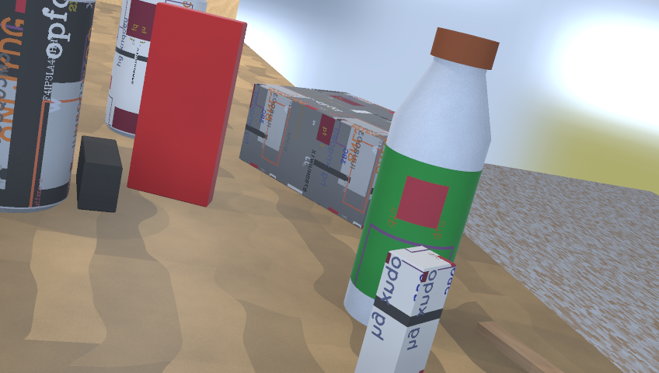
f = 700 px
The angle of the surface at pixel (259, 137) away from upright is 0 degrees.
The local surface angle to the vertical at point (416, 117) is 21 degrees.
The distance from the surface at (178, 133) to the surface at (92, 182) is 67 millimetres.
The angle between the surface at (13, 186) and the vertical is 0 degrees.
